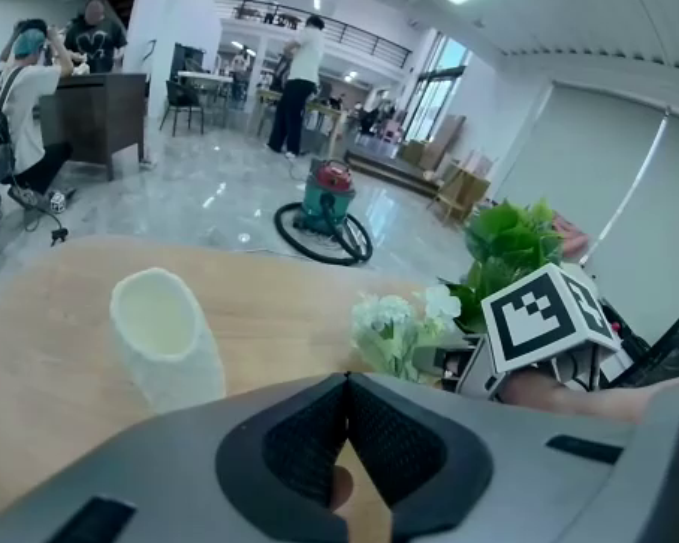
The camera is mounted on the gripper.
The estimated distance from the surface at (x=252, y=204) to the vase at (x=165, y=338) is 1.60 meters.
For the vase at (x=165, y=338) versus the surface at (x=530, y=132), closer to the camera is the vase at (x=165, y=338).
Of the surface at (x=552, y=193) and the surface at (x=350, y=148), the one sitting further away is the surface at (x=350, y=148).
The camera depth at the surface at (x=476, y=293) is 0.33 meters.
Of the surface at (x=479, y=183) and the surface at (x=325, y=145), the one farther from the camera is the surface at (x=325, y=145).
Seen from the camera, the surface at (x=252, y=204) lies at a depth of 1.54 meters.
